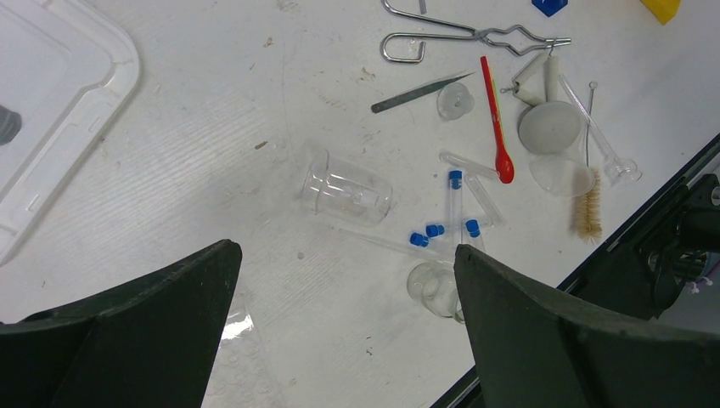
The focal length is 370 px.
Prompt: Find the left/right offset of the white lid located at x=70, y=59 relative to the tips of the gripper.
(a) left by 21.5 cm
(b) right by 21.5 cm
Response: (a)

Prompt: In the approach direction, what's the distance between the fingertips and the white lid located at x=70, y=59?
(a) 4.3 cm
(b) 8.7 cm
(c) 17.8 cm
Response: (c)

